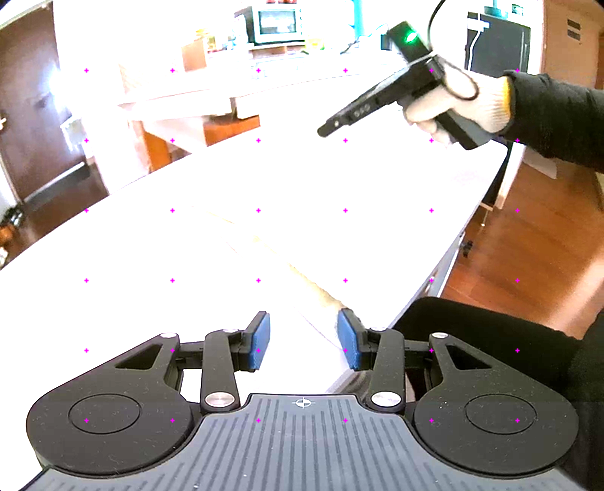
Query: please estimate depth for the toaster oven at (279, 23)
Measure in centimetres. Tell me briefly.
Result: The z-distance from the camera to the toaster oven at (279, 23) is 147.5 centimetres.
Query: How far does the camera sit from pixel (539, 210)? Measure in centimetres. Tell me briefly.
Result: In this image, the depth of pixel (539, 210) is roughly 137.9 centimetres.
